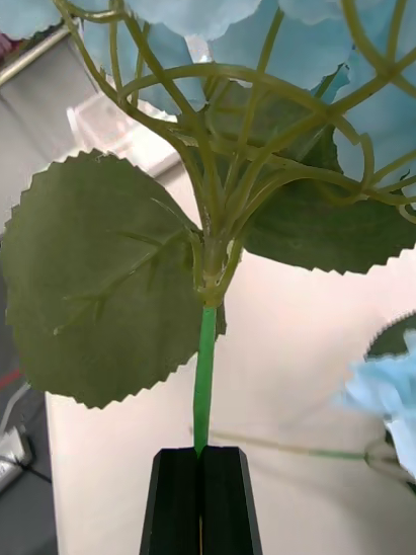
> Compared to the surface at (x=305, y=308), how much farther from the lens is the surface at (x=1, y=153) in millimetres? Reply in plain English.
Just about 1759 mm.
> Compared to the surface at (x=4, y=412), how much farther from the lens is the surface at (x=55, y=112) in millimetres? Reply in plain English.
Just about 547 mm.
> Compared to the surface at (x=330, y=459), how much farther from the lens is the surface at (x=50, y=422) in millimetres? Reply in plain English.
Just about 146 mm.
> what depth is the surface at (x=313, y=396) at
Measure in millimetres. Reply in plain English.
Maybe 379 mm.
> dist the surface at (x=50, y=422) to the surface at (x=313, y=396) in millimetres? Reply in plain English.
Roughly 320 mm.
